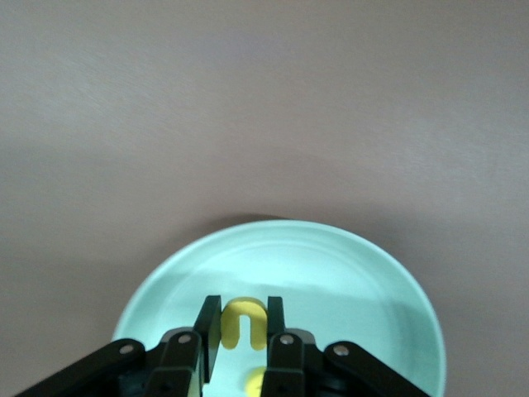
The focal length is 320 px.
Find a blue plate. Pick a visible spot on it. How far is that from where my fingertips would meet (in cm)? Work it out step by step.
Where the fingertips would meet: at (245, 316), depth ≈ 16.4 cm
Blue plate: at (342, 287), depth ≈ 20.0 cm
Ahead = object depth − fingertip depth = 20.0 − 16.4 = 3.6 cm
Right of the fingertips ≈ 5.8 cm
Down from the fingertips ≈ -0.5 cm
Distance = √(ahead² + right² + down²) = √(3.6² + 5.8² + (-0.5)²) = 6.8 cm
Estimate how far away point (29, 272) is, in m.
0.197
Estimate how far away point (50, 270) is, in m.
0.198
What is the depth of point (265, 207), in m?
0.199
